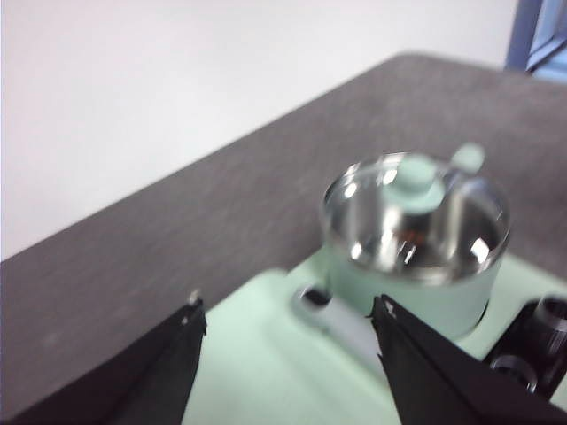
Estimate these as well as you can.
### How far should you strafe to line up with the lid, in millimetres?
Roughly 98 millimeters to the right for the lid.

### How far in front of the tool tip does the lid sit along the gripper's axis, ignoring sideways offset, in millimetres?
214 millimeters from the fingertips.

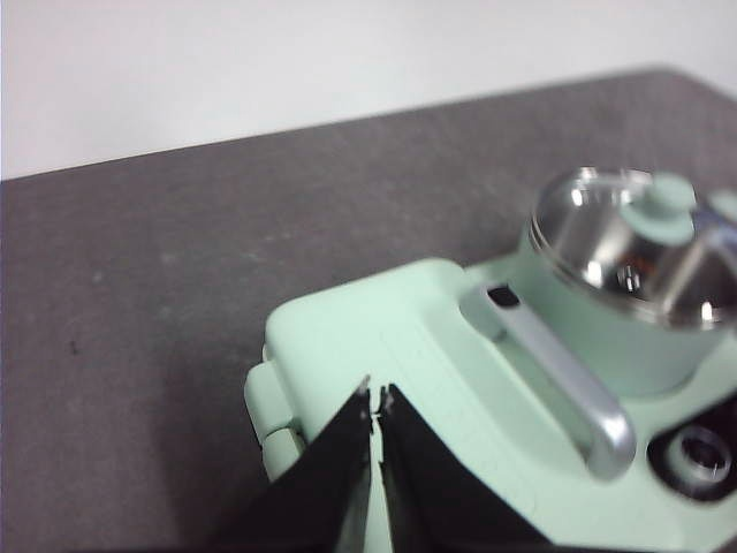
### How far should you strafe to line up with the lid, in millimetres?
Roughly 193 millimeters to the right for the lid.

### How far in front of the tool tip does the lid sit along the gripper's axis, ignoring sideways offset, in millimetres?
245 millimeters from the fingertips.

